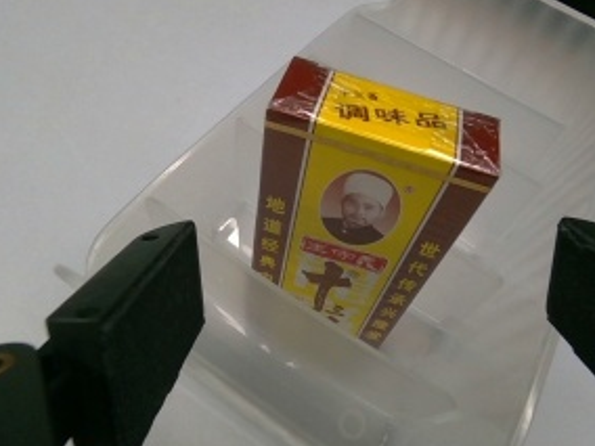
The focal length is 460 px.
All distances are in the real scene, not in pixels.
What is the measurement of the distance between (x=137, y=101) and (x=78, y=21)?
0.078m

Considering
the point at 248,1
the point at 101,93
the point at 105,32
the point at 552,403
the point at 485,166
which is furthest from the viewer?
the point at 248,1

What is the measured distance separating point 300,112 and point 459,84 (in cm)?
15.5

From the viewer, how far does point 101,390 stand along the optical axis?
65 millimetres

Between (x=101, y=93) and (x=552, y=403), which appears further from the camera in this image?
(x=101, y=93)

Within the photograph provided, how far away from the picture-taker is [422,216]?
0.409ft

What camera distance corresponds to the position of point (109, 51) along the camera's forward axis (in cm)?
28.9

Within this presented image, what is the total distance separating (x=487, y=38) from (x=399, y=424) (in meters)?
0.207

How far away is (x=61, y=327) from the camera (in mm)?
64

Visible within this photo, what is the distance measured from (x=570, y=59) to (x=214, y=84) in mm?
205

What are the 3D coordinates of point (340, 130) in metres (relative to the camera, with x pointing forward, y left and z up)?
(0.109, -0.011, 0.022)

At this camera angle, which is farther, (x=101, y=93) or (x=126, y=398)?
(x=101, y=93)

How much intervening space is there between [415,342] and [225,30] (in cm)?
23.8

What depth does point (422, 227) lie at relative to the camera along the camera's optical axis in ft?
0.421

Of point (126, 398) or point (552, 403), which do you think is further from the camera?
point (552, 403)

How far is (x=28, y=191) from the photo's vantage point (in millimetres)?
235

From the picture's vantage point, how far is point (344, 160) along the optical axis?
0.381 feet

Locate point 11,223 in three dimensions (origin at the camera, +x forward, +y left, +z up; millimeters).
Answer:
(226, 134, 0)

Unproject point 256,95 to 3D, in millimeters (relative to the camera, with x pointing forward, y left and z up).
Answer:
(204, 18, 57)

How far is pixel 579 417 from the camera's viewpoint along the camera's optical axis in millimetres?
211

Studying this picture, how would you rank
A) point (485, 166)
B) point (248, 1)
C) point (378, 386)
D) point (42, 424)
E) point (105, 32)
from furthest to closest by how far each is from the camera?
point (248, 1)
point (105, 32)
point (378, 386)
point (485, 166)
point (42, 424)

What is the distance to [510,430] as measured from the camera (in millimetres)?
117
